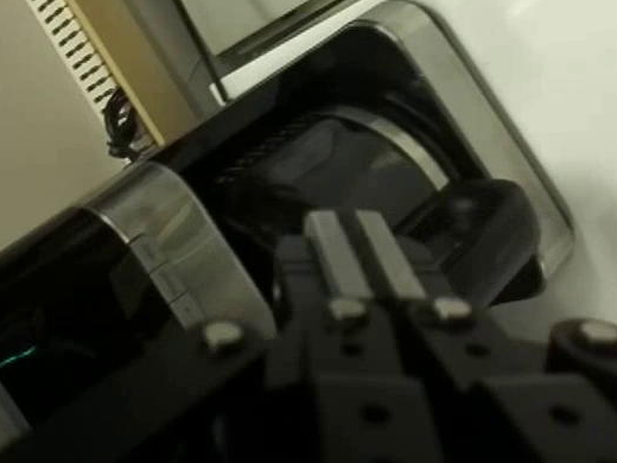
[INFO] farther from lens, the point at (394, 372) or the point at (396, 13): The point at (396, 13).
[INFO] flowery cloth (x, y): Not found.
